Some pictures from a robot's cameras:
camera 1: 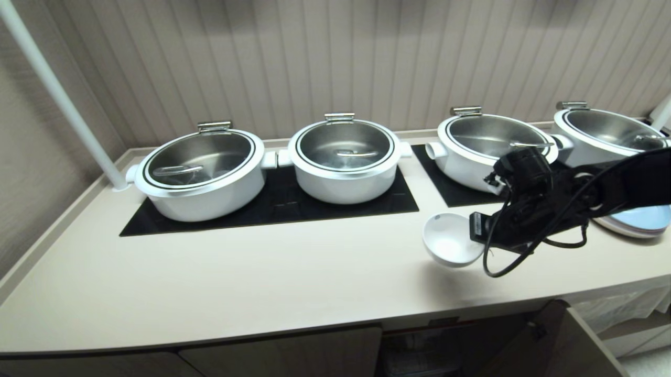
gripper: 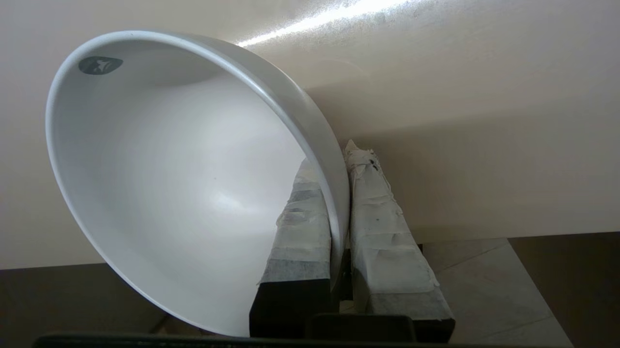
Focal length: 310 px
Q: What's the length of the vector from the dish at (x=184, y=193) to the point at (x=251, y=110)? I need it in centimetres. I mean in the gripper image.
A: 6.5
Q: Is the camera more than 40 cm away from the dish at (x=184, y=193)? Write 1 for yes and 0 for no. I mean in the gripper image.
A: 0
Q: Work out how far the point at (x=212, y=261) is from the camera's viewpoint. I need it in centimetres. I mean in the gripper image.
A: 17.8
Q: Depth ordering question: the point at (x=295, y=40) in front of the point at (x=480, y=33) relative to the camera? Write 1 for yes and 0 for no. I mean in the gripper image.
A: 0
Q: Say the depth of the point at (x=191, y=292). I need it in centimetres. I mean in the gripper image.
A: 16.5
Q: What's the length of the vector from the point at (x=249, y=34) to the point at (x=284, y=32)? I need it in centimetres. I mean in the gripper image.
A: 2.1
